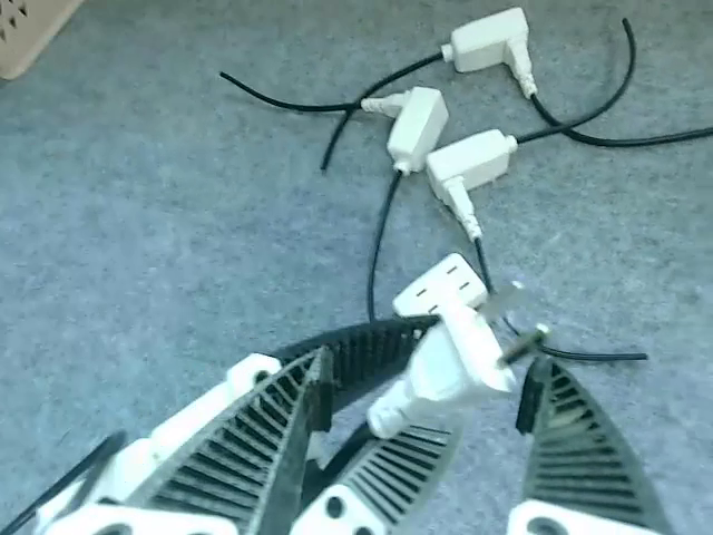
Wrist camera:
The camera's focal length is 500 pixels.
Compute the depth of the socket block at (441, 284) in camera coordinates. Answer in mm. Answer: 284 millimetres
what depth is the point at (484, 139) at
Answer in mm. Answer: 307 millimetres
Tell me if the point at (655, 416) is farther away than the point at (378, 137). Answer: nope
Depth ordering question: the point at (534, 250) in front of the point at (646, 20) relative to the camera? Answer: yep
